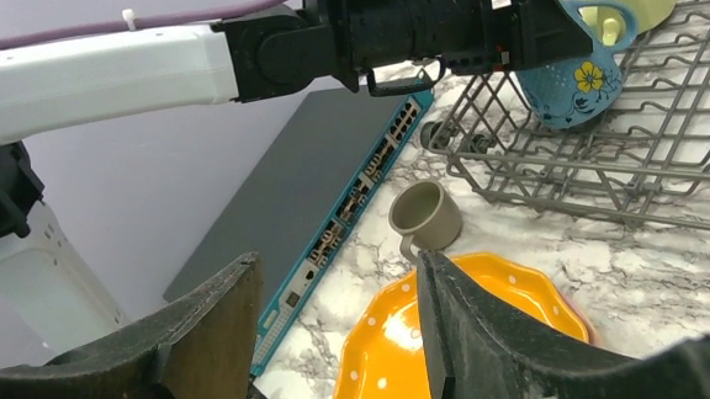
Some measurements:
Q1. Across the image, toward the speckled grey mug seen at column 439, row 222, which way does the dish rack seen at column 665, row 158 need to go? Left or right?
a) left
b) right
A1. a) left

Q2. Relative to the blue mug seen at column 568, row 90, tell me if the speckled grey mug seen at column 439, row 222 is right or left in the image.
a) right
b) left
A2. b) left

